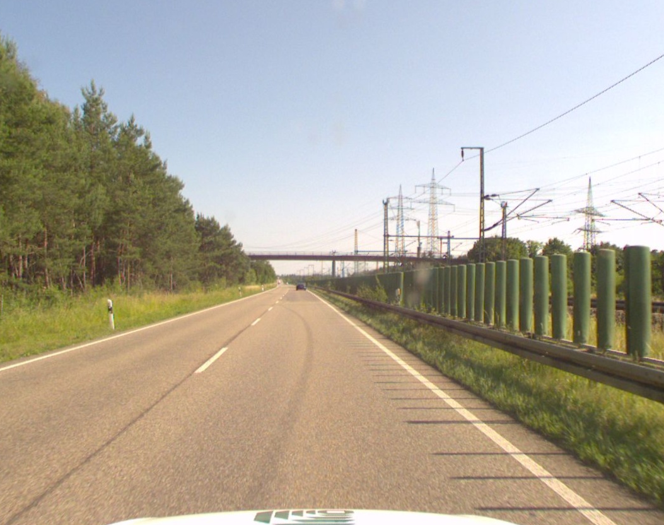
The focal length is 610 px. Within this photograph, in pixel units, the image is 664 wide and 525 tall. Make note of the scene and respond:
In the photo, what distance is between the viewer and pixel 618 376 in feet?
21.6

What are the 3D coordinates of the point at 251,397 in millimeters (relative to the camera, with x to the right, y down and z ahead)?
(-1101, 1791, 8112)

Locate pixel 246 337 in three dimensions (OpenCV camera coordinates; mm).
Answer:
(-2482, 2111, 17180)

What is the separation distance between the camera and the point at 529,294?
33.7 feet

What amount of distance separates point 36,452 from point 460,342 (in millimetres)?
9715

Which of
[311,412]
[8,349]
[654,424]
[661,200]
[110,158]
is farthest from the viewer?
[661,200]

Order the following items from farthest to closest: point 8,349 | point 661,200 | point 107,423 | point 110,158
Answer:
point 661,200
point 110,158
point 8,349
point 107,423

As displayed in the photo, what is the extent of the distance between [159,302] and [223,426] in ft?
95.8

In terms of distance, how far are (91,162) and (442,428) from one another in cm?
3643

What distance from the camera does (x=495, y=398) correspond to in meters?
7.69

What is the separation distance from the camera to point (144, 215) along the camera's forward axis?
41.6m

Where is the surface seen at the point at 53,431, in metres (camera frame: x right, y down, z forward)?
(-2.93, 1.76, 6.20)

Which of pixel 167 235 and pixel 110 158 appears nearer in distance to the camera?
pixel 110 158

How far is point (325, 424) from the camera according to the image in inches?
260

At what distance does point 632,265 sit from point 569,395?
1.65m

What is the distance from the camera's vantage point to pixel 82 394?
8.38 metres

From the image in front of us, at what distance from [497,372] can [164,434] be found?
518cm

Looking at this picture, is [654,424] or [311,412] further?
[311,412]

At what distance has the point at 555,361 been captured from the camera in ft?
26.6

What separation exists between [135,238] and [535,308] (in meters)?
34.5

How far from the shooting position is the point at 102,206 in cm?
3283

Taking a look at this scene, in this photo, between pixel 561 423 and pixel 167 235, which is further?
pixel 167 235

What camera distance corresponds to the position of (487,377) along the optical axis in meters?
8.79
